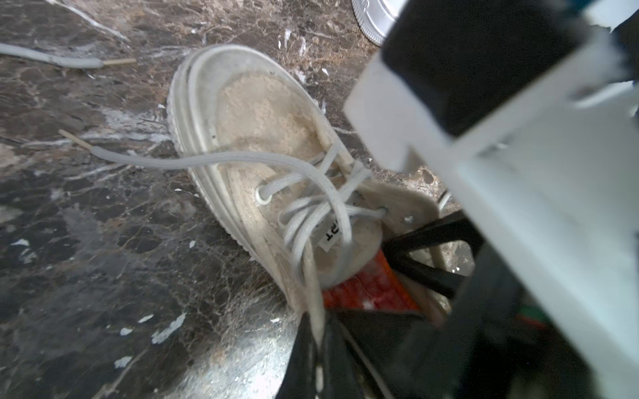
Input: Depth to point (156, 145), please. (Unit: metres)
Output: 0.15 m
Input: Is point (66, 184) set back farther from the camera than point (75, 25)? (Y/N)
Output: N
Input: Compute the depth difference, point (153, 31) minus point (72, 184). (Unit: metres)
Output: 0.04 m
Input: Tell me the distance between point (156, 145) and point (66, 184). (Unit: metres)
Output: 0.05 m
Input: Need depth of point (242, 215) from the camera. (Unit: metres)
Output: 0.11 m
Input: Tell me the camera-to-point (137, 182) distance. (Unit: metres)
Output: 0.14 m
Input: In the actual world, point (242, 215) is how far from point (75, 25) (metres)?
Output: 0.17 m
